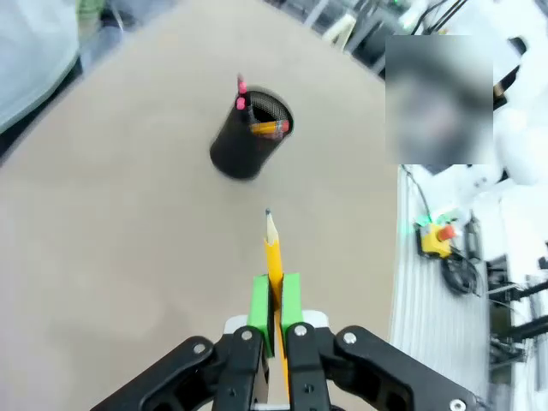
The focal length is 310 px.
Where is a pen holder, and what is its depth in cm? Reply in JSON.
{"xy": [238, 151], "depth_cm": 38.8}
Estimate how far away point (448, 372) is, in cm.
63.4
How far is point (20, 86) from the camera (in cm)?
37.4
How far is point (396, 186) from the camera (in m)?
0.613
